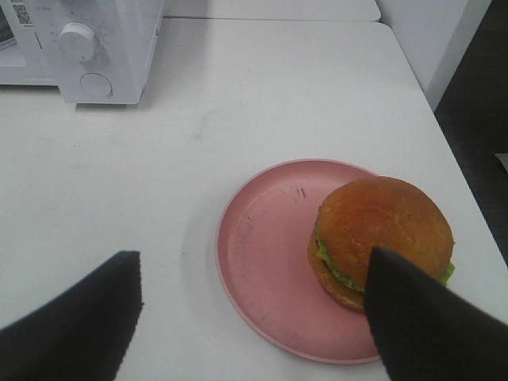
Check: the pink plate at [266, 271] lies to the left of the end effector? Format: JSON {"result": false}
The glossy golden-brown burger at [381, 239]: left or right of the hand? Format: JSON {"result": "right"}
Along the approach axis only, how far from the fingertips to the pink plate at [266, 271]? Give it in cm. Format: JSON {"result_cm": 22.0}
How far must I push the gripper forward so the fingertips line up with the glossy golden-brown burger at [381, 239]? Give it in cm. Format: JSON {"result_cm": 16.0}
